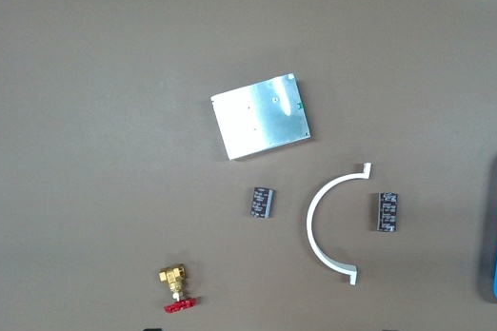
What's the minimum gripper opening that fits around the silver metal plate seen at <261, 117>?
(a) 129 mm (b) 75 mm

(a)

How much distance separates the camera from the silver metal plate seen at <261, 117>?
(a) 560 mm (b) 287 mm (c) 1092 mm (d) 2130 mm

(a)

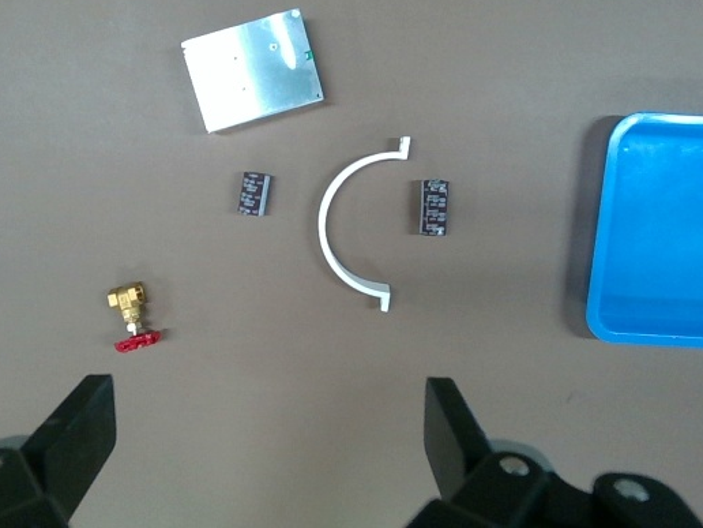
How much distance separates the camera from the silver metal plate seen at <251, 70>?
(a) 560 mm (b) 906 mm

(a)

